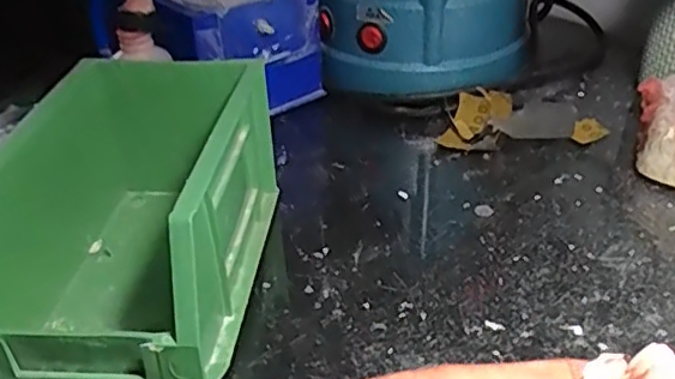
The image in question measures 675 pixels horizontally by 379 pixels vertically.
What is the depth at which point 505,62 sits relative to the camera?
50.8cm

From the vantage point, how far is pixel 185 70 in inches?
14.33

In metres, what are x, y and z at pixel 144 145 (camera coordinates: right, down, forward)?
(-0.107, -0.024, 0.385)

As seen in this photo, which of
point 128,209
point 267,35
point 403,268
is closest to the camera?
point 403,268

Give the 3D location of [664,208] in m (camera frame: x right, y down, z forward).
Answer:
(0.187, 0.011, 0.389)

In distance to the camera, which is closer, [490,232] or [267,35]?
[490,232]

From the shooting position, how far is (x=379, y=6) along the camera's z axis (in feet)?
1.54

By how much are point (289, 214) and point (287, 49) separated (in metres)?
0.14

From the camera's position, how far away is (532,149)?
44.9cm

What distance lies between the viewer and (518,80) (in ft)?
1.67

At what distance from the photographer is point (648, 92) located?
0.44m

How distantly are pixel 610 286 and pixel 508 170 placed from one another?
11.7 centimetres

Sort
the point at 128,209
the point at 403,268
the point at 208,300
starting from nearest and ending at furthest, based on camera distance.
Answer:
the point at 208,300
the point at 403,268
the point at 128,209

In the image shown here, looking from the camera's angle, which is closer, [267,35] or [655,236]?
[655,236]

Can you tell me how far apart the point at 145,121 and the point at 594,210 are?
255 mm

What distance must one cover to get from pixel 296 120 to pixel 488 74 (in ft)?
0.47

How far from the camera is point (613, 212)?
0.39m

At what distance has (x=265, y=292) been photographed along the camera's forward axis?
0.34m

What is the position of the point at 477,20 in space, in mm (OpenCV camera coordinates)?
(97, -116, 479)

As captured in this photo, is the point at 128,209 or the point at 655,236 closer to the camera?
the point at 655,236

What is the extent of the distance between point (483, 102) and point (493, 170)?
0.187ft

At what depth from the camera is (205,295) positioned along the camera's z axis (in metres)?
0.30

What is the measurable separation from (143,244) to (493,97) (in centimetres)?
24.4
